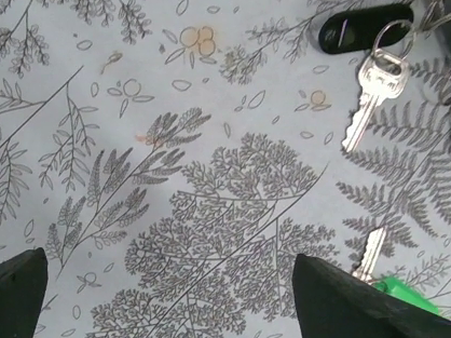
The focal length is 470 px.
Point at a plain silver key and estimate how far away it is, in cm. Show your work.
Location: (381, 80)
Edges: (351, 150), (392, 54)
Span in the image = √((392 - 351)² + (150 - 54)²) = 104 px
Real span ≈ 5.3 cm
Distance = focal length · real span / span in the image = 470 · 5.3 / 104 = 24.0 cm
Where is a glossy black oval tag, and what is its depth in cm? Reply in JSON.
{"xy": [353, 26], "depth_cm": 22.2}
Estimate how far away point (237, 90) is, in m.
0.23
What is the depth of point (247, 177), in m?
0.24
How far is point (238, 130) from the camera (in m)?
0.23
